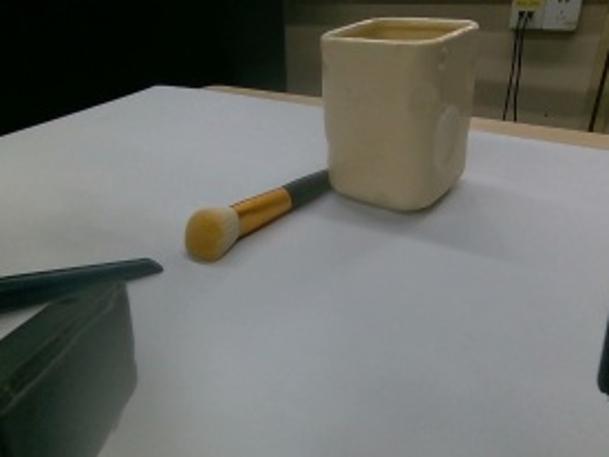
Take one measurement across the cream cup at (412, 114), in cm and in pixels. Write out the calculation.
True size ≈ 9.6 cm
Endpoints: (325, 114), (471, 114)
Size in the image = 471 − 325 = 146 px
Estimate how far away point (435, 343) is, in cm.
22.0
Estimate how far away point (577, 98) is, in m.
1.343
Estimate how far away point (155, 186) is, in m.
0.390
